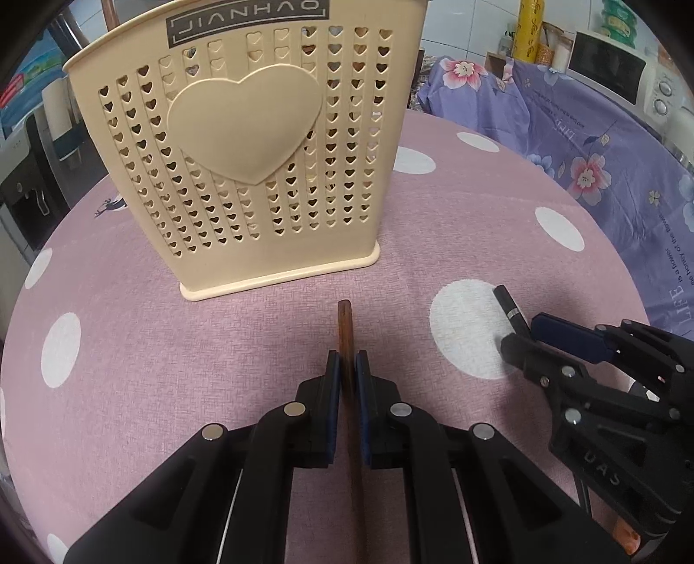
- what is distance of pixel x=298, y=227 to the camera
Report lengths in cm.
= 13.2
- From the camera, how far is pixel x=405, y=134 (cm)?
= 31.1
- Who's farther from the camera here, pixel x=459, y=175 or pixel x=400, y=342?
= pixel x=459, y=175
